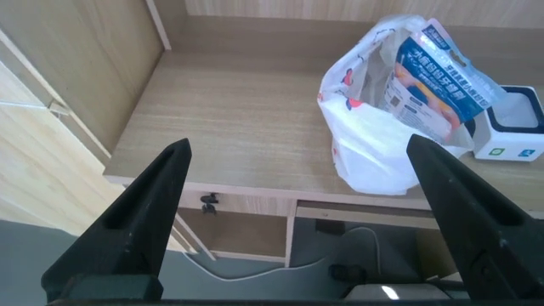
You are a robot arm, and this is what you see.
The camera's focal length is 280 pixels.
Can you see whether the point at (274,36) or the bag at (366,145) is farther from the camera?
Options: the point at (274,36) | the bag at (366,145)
the point at (274,36)
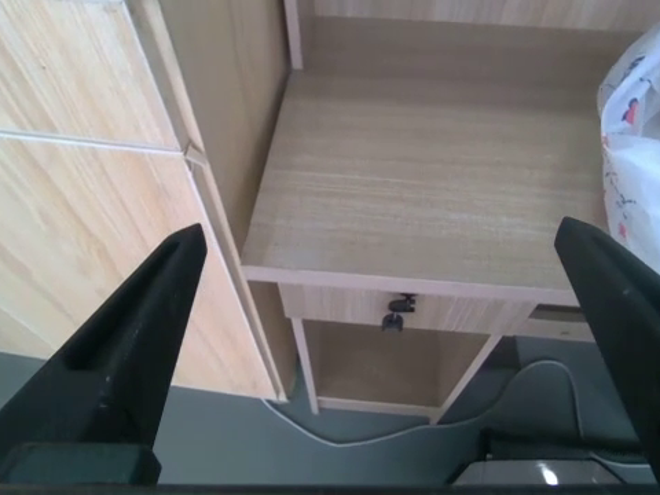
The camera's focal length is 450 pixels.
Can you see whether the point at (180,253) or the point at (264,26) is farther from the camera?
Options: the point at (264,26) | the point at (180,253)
the point at (264,26)
